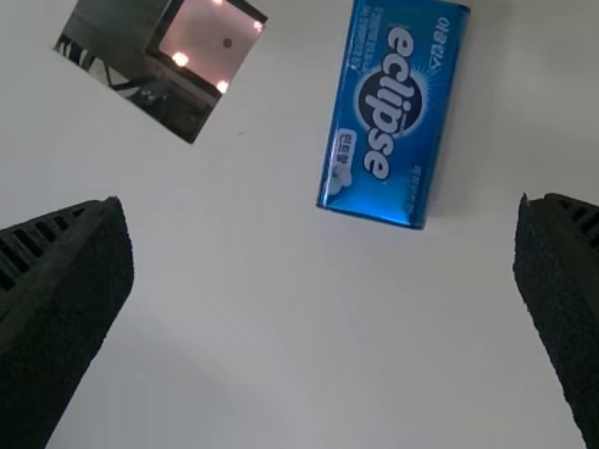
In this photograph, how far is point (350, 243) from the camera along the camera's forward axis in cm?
21.7

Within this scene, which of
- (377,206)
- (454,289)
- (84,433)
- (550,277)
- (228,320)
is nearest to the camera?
(550,277)

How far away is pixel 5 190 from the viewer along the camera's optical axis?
0.25 metres

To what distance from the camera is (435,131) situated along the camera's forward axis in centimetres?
17.8

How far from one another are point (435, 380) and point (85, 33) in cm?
19.2

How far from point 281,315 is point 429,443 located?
0.253ft

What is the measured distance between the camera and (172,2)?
0.704ft

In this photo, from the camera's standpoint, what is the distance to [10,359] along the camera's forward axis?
0.08 m

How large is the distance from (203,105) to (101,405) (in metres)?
0.14

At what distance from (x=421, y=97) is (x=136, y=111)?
115 mm

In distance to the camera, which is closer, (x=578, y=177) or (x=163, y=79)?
(x=578, y=177)

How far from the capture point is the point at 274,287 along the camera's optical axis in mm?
229

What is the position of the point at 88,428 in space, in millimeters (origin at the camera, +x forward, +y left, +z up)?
(265, 91, -88)

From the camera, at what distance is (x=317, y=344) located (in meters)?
0.23

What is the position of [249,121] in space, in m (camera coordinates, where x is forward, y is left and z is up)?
(0.217, 0.019, 0.039)

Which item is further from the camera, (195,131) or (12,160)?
(12,160)

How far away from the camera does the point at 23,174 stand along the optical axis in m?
0.25

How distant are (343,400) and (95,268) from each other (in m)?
0.15

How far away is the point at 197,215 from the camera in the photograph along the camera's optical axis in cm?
23.0

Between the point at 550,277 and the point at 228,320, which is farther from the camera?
the point at 228,320

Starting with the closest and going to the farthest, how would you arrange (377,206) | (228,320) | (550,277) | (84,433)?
(550,277), (377,206), (228,320), (84,433)

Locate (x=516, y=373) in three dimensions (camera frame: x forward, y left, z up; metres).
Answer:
(0.211, -0.082, -0.056)

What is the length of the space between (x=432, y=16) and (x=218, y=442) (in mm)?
191
